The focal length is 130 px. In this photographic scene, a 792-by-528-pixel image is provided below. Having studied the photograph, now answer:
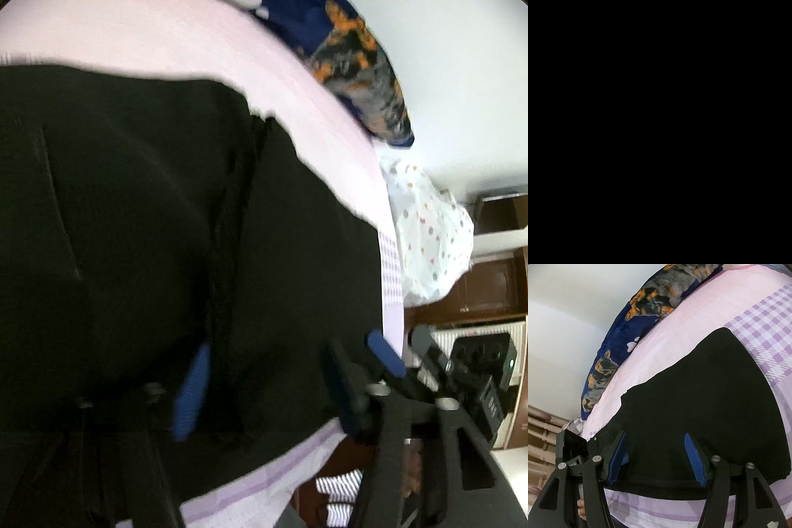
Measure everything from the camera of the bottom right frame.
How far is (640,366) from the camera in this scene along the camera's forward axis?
1.190 feet

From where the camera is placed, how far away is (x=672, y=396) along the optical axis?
0.20 m

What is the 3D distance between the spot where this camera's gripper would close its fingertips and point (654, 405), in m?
0.09

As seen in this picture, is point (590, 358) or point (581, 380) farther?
point (581, 380)

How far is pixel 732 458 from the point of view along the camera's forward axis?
0.10 metres

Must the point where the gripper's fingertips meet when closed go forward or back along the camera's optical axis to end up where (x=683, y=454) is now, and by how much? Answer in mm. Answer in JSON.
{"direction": "forward", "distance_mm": 20}

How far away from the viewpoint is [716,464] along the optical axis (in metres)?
0.07

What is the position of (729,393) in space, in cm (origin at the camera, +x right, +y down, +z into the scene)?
(8.0, -0.3, 12.9)

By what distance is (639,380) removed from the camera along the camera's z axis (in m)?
0.33

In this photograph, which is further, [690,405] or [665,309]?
[665,309]

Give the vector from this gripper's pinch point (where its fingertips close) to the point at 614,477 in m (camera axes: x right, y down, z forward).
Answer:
(-0.026, 0.012, -0.061)

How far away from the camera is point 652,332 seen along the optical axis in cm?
38.5

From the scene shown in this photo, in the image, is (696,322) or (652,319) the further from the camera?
(652,319)

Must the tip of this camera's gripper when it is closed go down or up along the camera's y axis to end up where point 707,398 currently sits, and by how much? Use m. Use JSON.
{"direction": "up", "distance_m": 0.040}

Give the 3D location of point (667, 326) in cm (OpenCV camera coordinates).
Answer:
(2.4, -20.7, 33.1)

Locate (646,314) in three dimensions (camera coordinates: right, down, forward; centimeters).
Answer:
(-4.1, -26.7, 34.7)

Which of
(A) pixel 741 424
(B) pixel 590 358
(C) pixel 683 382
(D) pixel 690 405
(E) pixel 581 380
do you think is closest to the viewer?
(A) pixel 741 424

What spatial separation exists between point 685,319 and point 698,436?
28.2 cm

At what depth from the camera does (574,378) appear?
2.204ft

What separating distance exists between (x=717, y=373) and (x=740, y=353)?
4.3 cm

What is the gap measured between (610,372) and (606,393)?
0.10 metres

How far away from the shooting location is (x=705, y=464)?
69 mm

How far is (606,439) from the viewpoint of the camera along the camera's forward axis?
0.995ft

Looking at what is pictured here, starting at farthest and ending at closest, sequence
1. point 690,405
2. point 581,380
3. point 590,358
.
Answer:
point 581,380, point 590,358, point 690,405

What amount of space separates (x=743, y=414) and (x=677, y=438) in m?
0.09

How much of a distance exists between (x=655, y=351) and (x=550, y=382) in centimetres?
81.5

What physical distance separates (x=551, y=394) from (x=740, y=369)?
3.687 ft
